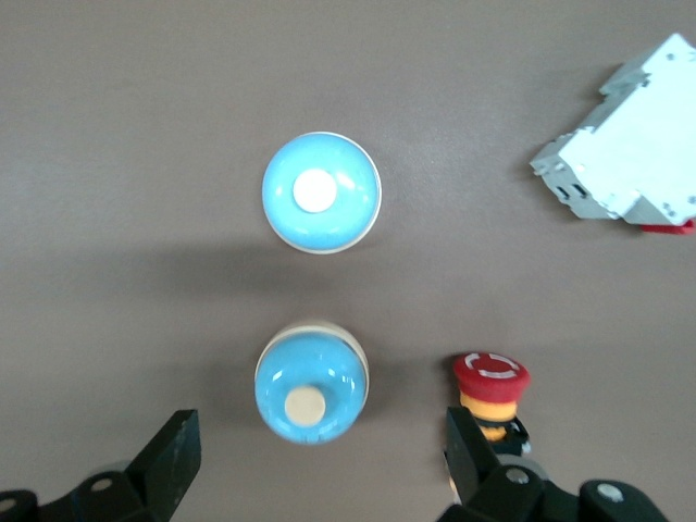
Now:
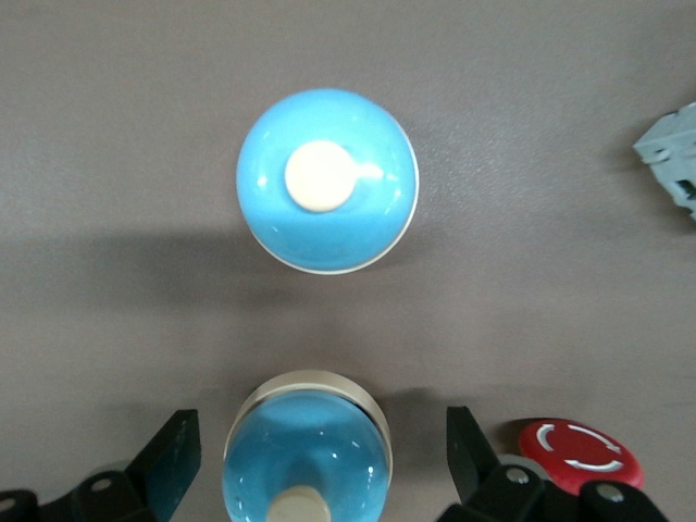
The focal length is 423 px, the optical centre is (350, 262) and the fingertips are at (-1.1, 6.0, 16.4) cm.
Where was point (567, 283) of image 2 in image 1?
[488, 258]
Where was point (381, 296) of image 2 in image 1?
[359, 268]
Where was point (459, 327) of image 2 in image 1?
[414, 290]
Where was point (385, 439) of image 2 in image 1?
[363, 363]
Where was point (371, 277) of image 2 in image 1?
[352, 256]
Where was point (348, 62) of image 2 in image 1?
[334, 111]
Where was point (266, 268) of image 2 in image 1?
[281, 250]
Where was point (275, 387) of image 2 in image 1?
[288, 329]
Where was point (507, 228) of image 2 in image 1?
[445, 221]
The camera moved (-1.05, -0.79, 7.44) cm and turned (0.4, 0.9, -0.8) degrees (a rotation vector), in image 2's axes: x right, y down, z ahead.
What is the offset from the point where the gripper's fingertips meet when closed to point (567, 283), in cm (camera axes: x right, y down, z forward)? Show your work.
Match in image 1: (488, 258)
Lens distortion: small
With the camera's turn undone = (488, 258) rotated by (-0.4, -0.9, 0.8) degrees = (481, 263)
Disparity in x = 481 - 567 = -86 px
Pixels from centre = 481 - 350 = 131 px
Depth = (focal length × move right - pixels from centre × move ahead) / disparity = (423 × (-1.05) - 131 × 7.44) / (-86) = (-444.15 - 974.64) / (-86) = -1418.79 / (-86) = 16.5 cm
Right of the camera = (x - centre x) × depth / focal length = (567 - 350) × 16.5 / 423 = 8.5 cm
Down from the camera = (y - centre y) × depth / focal length = (283 - 262) × 16.5 / 423 = 0.8 cm
Offset = (right, down, depth) - fingertips = (8.5, 0.8, 16.5) - (-1.1, 6.0, 16.4) = (9.6, -5.2, 0.1) cm
Would closing now pinch that exact spot? no
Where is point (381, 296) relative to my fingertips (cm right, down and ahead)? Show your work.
Match in image 1: (359, 268)
Lens distortion: small
With the camera's turn undone = (359, 268) rotated by (-0.4, -0.9, 0.8) degrees = (352, 271)
Disparity in x = 352 - 381 = -29 px
Pixels from centre = 352 - 350 = 2 px
Depth = (focal length × move right - pixels from centre × move ahead) / disparity = (423 × (-1.05) - 2 × 7.44) / (-29) = (-444.15 - 14.88) / (-29) = -459.03 / (-29) = 15.8 cm
Right of the camera = (x - centre x) × depth / focal length = (381 - 350) × 15.8 / 423 = 1.2 cm
Down from the camera = (y - centre y) × depth / focal length = (296 - 262) × 15.8 / 423 = 1.3 cm
Offset = (right, down, depth) - fingertips = (1.2, 1.3, 15.8) - (-1.1, 6.0, 16.4) = (2.3, -4.7, -0.6) cm
Would closing now pinch that exact spot? no
